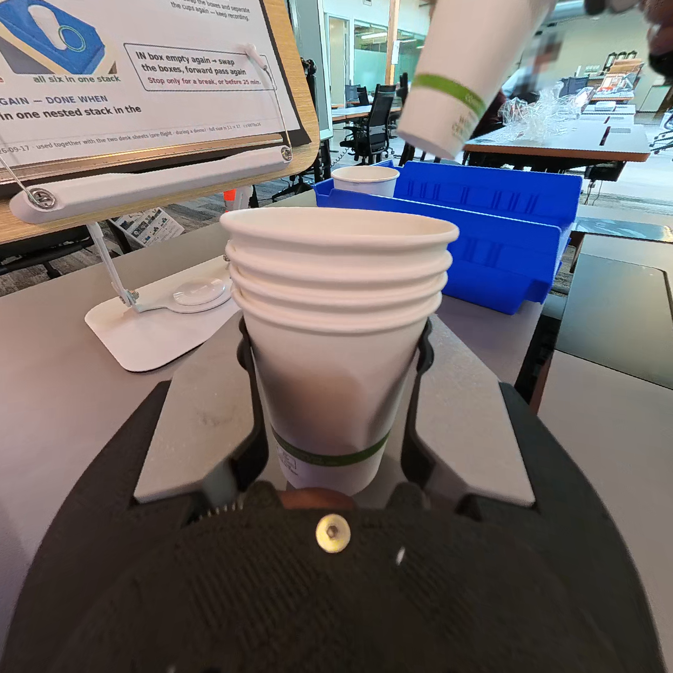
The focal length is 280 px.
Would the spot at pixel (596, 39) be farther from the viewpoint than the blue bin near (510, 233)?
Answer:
Yes.
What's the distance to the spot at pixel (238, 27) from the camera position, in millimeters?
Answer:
The depth is 250 millimeters.
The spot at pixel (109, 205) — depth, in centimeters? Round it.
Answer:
Its depth is about 19 centimeters.
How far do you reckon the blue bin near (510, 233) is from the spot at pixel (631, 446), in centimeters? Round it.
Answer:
It's about 19 centimeters.
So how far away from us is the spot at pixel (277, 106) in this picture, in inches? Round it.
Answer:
11 inches, roughly.
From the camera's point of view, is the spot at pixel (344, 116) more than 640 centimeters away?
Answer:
No.
